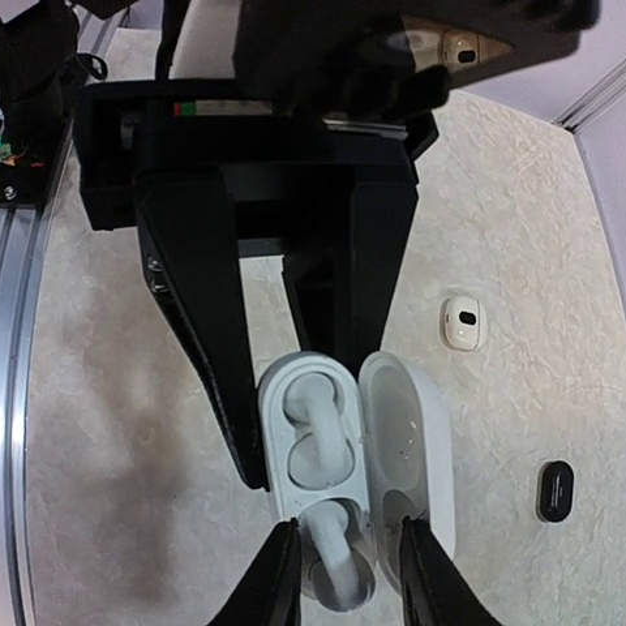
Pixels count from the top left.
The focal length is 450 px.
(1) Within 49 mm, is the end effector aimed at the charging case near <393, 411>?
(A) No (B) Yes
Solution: B
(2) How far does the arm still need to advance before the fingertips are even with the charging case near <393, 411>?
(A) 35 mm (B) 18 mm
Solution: B
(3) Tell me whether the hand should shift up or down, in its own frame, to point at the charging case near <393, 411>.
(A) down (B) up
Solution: B
